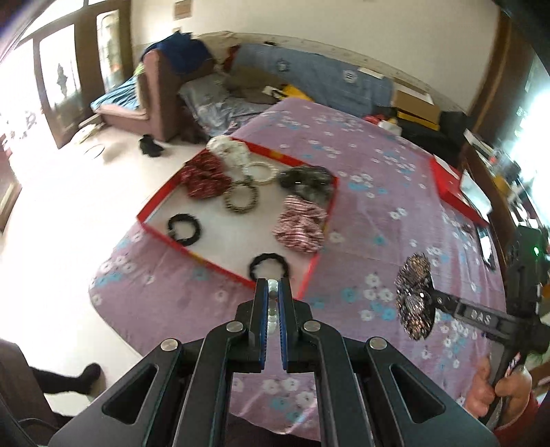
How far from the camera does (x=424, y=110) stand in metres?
0.960

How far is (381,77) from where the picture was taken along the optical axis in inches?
47.48

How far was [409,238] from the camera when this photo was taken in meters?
0.370

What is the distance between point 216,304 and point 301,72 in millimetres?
1806

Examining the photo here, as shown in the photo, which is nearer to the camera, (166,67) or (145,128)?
(166,67)

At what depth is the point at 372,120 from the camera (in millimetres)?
1182

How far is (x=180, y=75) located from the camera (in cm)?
127.0

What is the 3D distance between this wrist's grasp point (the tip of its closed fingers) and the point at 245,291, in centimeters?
15.3

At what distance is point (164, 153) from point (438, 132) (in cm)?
217.9

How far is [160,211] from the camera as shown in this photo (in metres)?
0.310

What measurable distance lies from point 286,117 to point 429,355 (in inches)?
27.18

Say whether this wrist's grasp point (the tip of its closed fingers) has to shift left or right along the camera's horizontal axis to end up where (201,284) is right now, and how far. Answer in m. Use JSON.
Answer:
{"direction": "left", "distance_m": 0.097}

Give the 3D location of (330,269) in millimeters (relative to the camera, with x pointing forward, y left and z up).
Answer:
(310, -87, -59)

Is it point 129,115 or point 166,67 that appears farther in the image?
point 129,115

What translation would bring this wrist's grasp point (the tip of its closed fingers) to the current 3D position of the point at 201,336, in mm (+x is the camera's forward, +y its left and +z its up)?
(94, 88, -96)

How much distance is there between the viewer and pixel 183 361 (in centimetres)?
6.2

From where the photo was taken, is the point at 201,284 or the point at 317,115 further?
the point at 317,115

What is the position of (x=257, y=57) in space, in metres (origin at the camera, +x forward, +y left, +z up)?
(1.419, 0.144, 1.528)

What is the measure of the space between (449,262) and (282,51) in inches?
75.89

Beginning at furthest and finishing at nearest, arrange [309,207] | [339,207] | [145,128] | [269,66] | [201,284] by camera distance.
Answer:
[145,128] → [269,66] → [339,207] → [309,207] → [201,284]

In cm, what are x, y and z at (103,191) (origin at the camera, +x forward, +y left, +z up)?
(130.3, 139.4, 31.4)

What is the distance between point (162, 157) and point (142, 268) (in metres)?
1.682

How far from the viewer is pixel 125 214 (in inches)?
47.68

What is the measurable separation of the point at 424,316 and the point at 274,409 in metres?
0.196

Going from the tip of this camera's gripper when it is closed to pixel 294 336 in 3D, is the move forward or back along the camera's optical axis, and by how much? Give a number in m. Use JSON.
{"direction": "back", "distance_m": 0.055}

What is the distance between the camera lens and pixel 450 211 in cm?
45.4

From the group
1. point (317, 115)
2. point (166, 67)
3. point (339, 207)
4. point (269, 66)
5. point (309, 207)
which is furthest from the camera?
point (269, 66)
